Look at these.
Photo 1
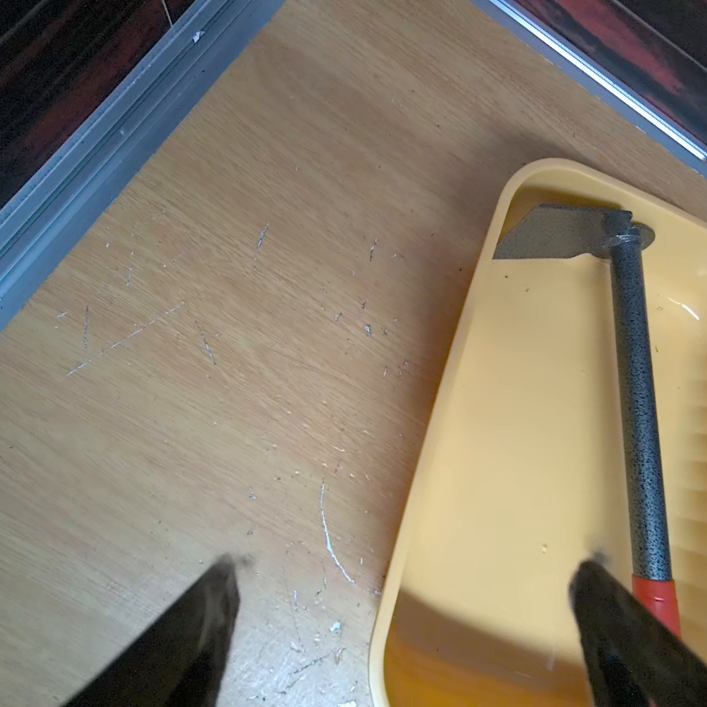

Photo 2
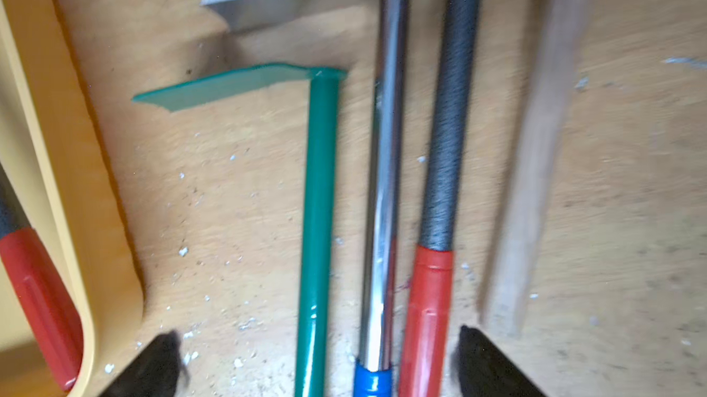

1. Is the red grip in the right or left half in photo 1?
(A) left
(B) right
B
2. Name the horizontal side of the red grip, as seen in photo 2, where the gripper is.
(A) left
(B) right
B
